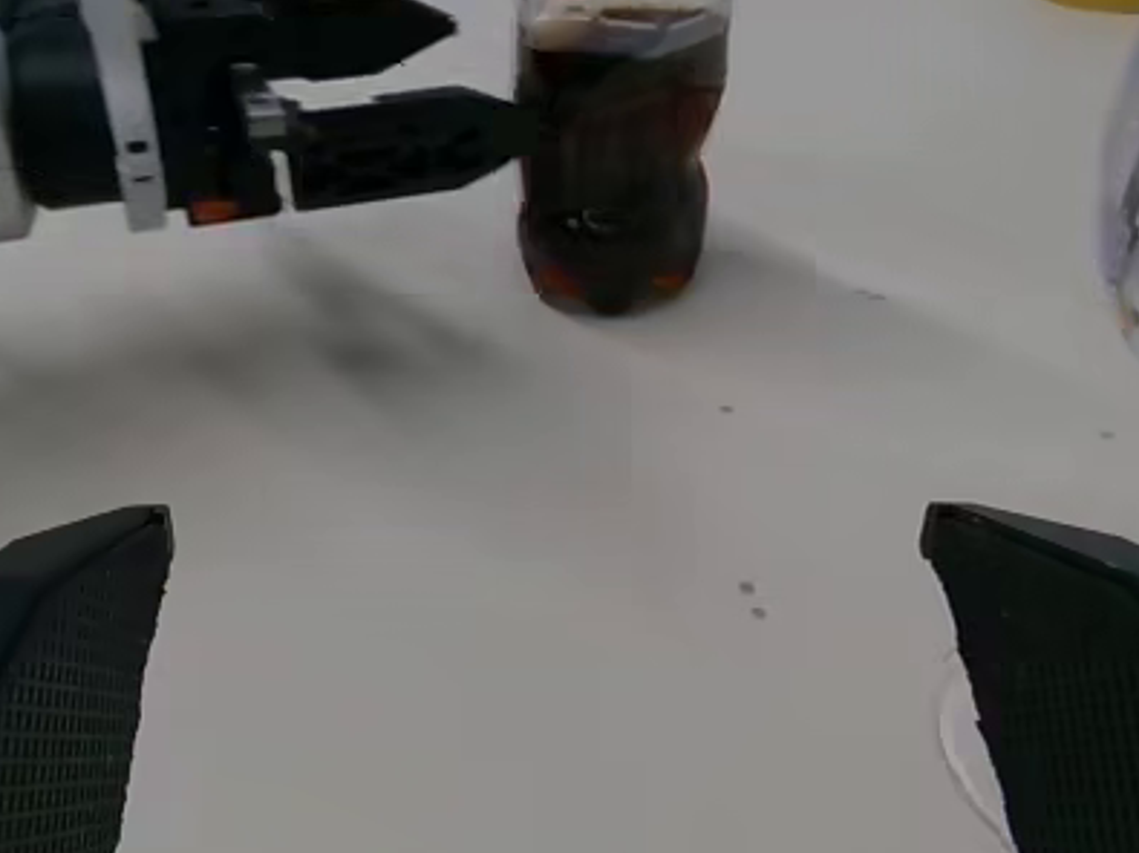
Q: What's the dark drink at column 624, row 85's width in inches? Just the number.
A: 2.1
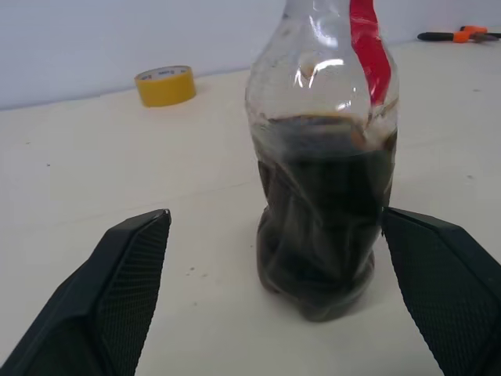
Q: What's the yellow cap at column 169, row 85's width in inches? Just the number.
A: 3.3
